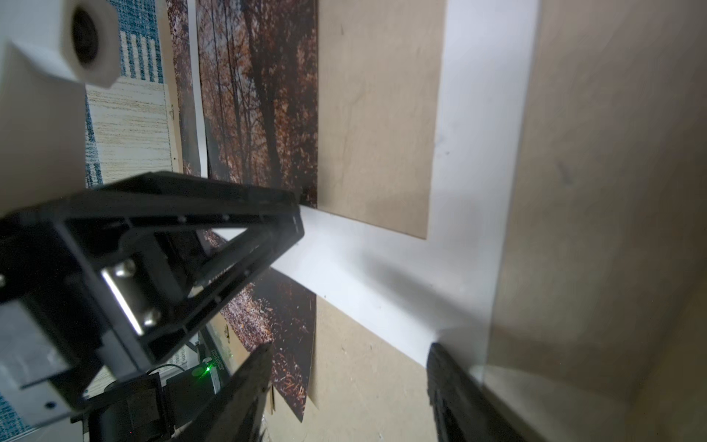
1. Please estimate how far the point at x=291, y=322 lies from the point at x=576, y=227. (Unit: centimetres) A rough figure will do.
18 centimetres
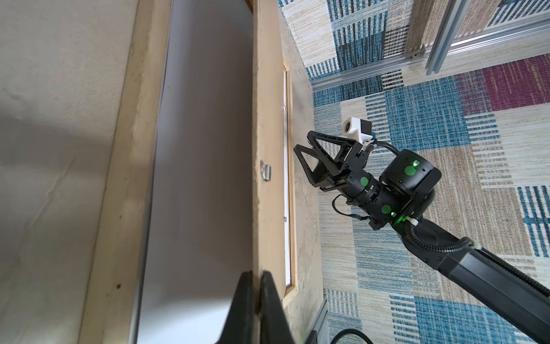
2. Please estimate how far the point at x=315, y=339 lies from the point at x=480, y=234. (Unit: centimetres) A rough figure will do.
50 centimetres
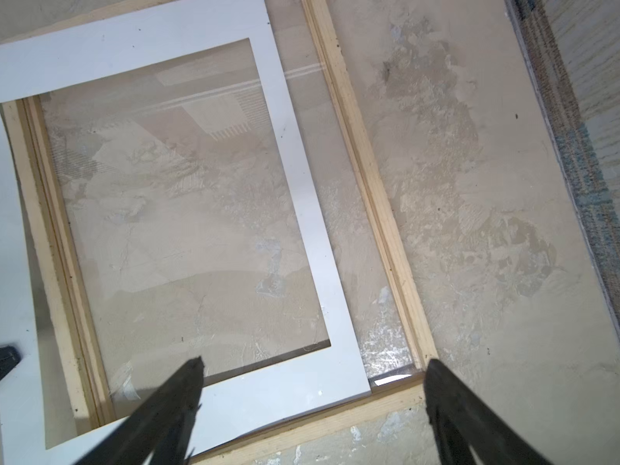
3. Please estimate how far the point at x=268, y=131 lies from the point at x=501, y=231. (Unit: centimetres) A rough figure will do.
26 centimetres
